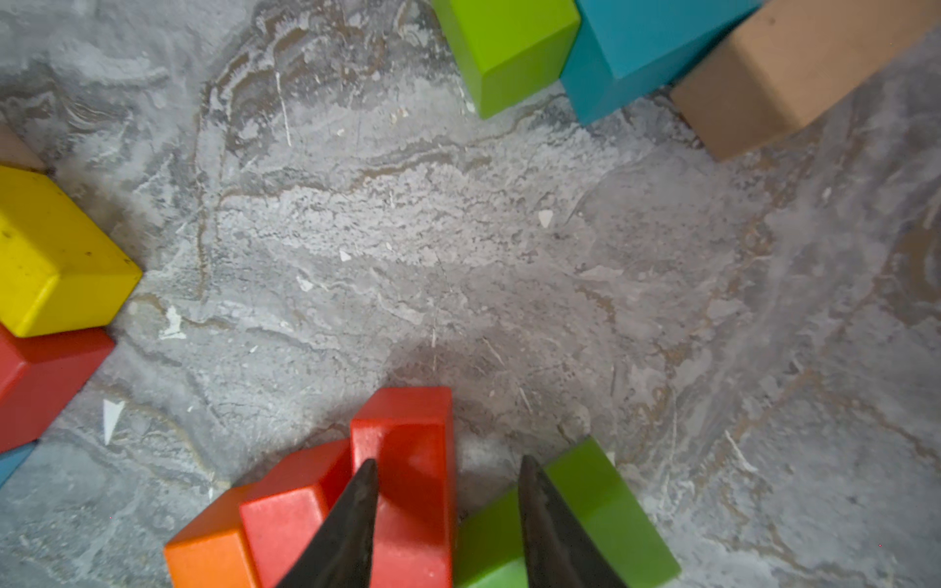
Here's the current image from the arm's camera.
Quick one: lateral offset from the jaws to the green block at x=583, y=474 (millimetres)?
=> 42 millimetres right
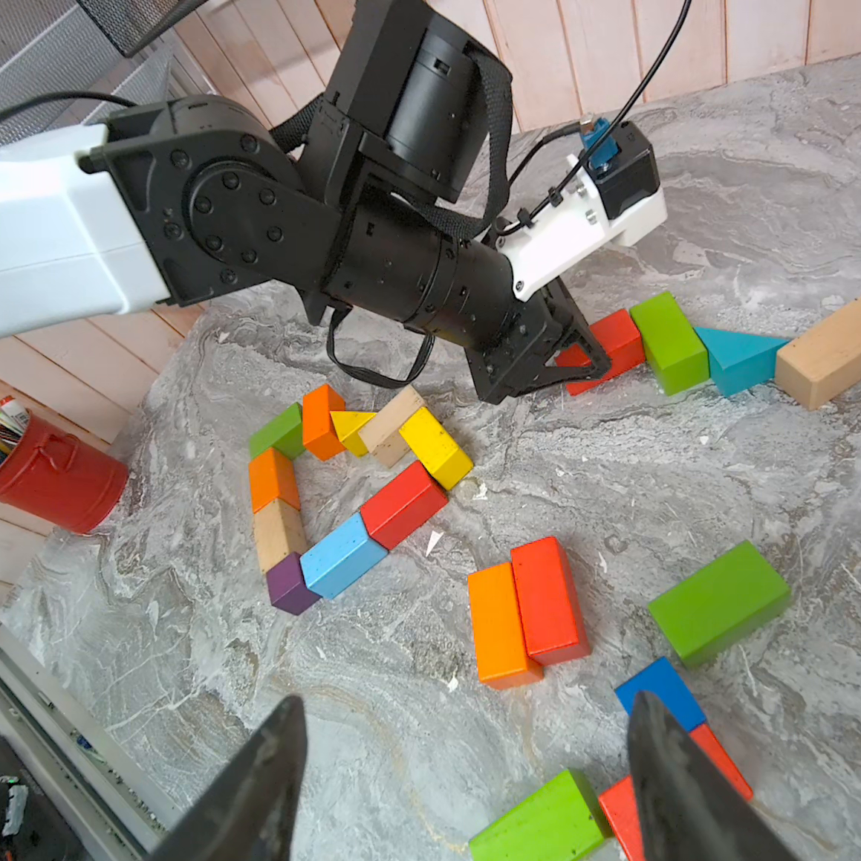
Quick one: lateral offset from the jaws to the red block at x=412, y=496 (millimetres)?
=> 45 millimetres left
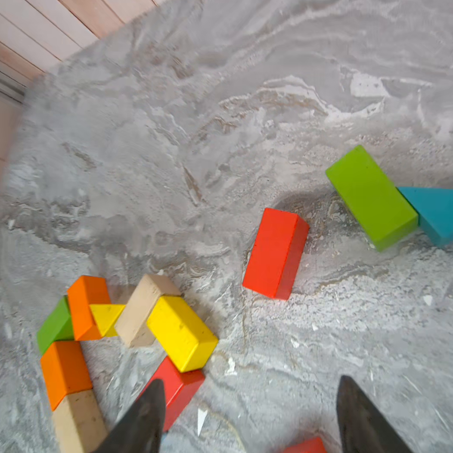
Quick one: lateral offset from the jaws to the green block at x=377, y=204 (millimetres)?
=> 78 millimetres right
